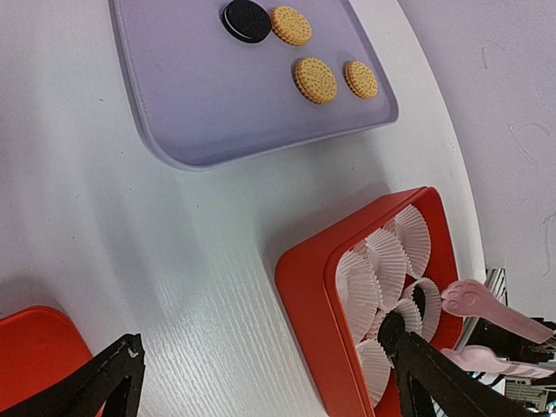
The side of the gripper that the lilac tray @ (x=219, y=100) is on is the left.
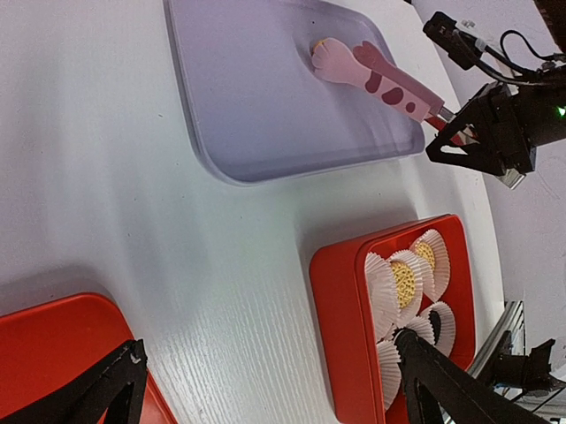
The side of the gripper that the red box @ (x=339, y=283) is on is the right.
